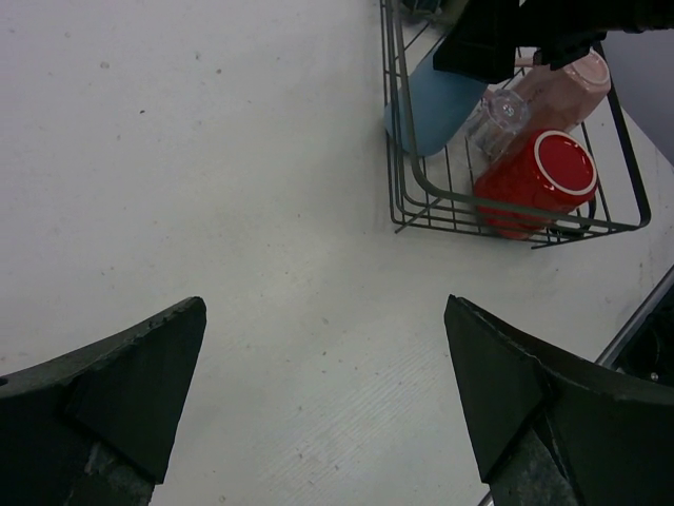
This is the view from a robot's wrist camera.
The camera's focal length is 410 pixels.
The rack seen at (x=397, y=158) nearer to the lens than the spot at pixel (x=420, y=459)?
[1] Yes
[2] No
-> [2]
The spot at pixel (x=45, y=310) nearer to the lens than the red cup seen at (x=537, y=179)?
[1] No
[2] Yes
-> [2]
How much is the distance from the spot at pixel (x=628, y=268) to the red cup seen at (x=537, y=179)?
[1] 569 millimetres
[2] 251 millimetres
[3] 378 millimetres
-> [2]
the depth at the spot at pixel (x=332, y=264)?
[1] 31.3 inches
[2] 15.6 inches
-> [2]
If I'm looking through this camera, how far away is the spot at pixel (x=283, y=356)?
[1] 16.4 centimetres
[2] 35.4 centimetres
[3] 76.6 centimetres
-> [2]
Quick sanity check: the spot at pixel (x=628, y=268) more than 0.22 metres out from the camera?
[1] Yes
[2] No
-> [1]
